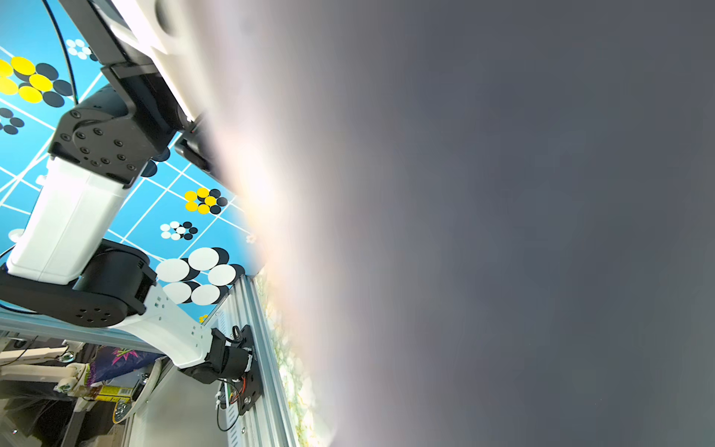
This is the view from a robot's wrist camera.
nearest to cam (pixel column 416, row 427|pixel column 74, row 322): pixel column 416, row 427
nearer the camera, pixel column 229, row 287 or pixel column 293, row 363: pixel column 293, row 363
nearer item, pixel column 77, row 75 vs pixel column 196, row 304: pixel column 77, row 75
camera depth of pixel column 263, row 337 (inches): 25.6
